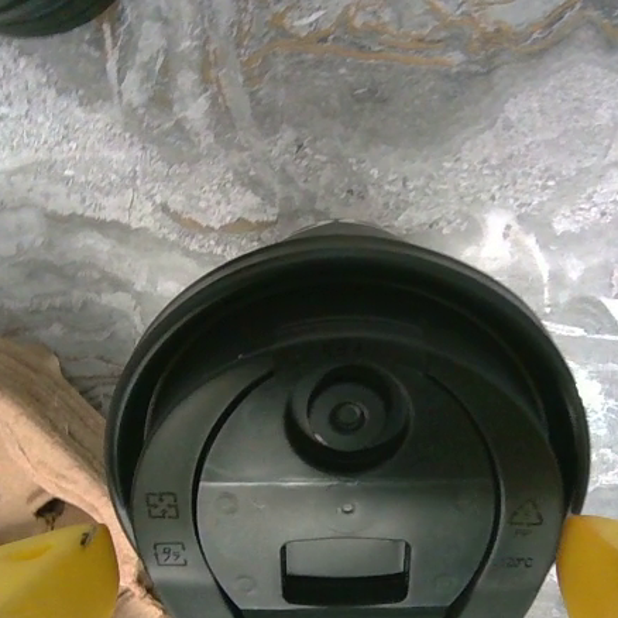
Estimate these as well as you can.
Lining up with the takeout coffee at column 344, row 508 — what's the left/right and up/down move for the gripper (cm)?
0 centimeters right / 1 centimeter up.
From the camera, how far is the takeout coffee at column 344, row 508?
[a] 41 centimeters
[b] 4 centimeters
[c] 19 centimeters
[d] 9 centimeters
d
